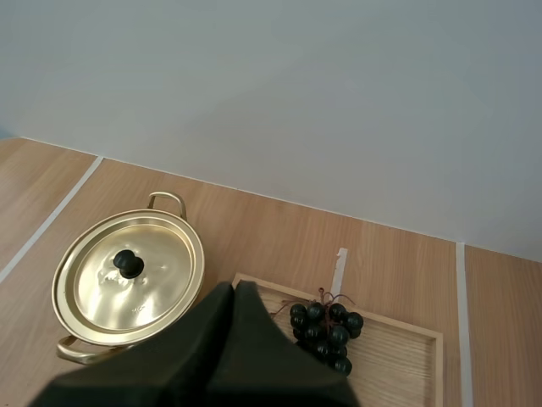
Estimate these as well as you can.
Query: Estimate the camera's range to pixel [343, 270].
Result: It's roughly 45.8 centimetres from the lens.
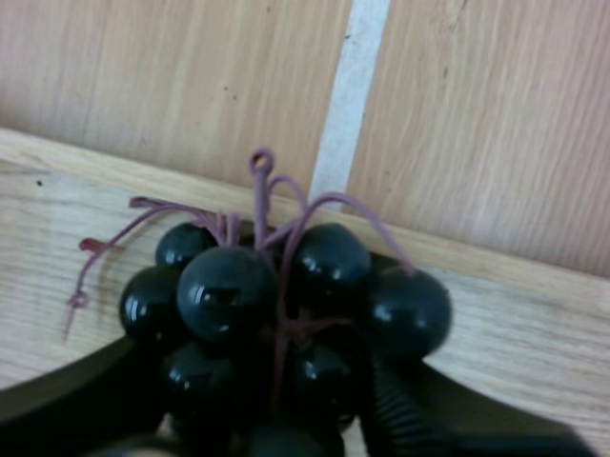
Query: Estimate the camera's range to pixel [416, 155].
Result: It's roughly 12.4 centimetres from the lens.
